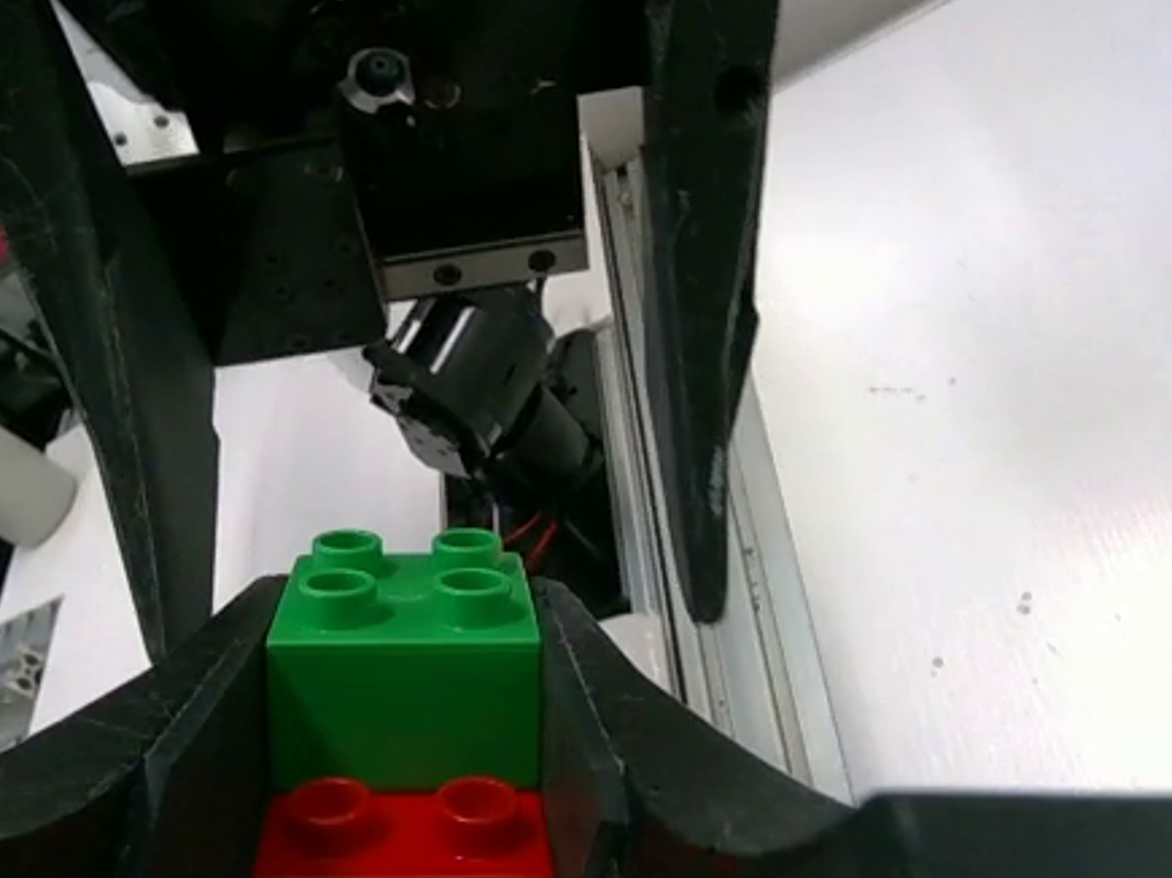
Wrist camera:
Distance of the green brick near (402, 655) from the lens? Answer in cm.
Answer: 11.6 centimeters
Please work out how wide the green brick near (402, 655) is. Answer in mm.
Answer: 30 millimeters
